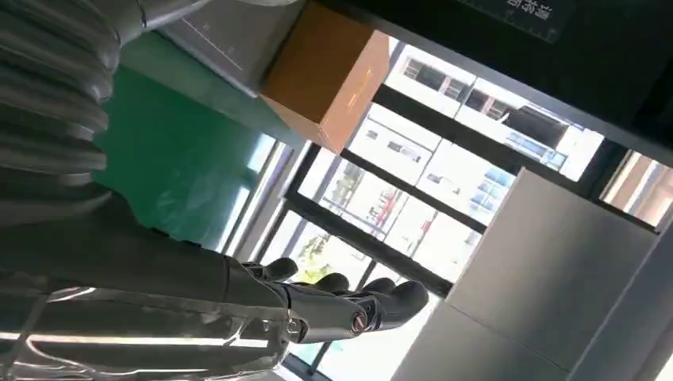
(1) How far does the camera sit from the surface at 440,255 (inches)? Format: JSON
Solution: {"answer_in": 110.4}
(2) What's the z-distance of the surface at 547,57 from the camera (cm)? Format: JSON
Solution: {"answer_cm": 38.1}
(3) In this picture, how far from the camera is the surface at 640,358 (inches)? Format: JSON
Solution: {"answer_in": 86.8}
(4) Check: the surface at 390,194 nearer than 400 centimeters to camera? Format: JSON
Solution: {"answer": true}
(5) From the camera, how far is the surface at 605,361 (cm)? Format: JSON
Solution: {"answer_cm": 229.8}
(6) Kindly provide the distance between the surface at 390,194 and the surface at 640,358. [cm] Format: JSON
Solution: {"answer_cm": 195.7}
